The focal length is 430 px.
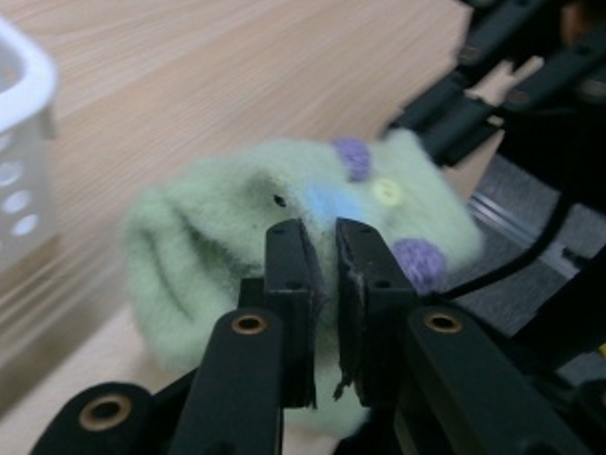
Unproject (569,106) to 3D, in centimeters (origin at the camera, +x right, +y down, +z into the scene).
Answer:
(8.9, -4.1, 14.7)

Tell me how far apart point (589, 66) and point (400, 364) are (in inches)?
4.88

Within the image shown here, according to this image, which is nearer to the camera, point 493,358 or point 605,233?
point 493,358

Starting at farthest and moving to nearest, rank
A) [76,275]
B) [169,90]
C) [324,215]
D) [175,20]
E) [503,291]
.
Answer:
1. [503,291]
2. [175,20]
3. [169,90]
4. [76,275]
5. [324,215]

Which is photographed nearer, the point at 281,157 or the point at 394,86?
the point at 281,157

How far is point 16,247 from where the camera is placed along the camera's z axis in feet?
0.497

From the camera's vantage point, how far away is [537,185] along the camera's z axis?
5.143 feet

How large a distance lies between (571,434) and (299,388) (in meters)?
0.043

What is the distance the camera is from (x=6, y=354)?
0.145 meters

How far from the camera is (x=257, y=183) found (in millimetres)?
106

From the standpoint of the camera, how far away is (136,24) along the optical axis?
26.1 centimetres

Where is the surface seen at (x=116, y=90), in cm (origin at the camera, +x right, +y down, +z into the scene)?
(-10.0, -7.4, 22.6)

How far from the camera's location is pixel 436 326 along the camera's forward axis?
0.069 metres

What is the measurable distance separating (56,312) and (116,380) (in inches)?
1.36

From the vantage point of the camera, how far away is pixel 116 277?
172mm

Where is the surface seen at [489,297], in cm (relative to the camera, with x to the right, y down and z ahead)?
(51.1, 19.1, 120.3)

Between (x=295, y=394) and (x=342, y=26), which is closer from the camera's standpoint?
(x=295, y=394)

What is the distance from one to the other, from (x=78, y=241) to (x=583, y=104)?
0.193 m

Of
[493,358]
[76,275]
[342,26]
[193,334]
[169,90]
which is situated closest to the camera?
[493,358]

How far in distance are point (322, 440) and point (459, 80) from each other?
0.147 metres

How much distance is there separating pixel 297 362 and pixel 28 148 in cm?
10.4

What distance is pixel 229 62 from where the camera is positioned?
268 millimetres

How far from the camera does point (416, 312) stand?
0.072 meters
